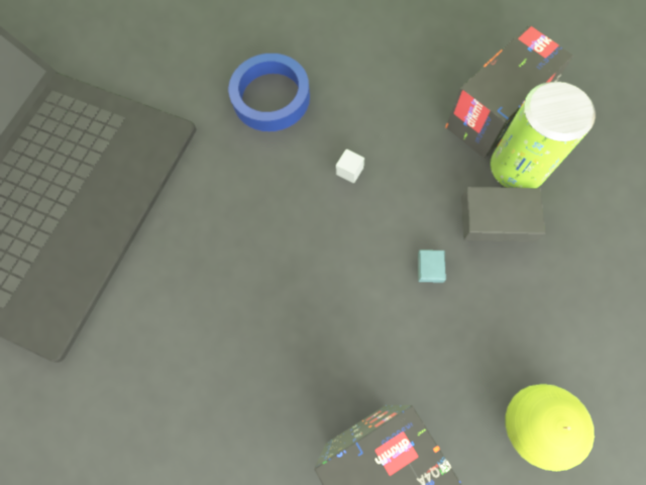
Of the box @ (504,89) and pixel (293,55), the one sitting further away is pixel (293,55).
The camera is separated from the block @ (431,266) by 522 millimeters.
In this image, the depth of the cube @ (349,166) is roughly 555 millimeters.
Depth-wise, of pixel (7,88) and pixel (182,403), the nearer is pixel (182,403).
Taking depth into account, the box @ (504,89) and the cube @ (349,166) are 186 millimeters apart.
Along the camera's viewing axis, pixel (80,312) is 524 millimeters out.
The real-world distance between the block @ (431,266) and pixel (293,55) is approximately 339 millimeters.
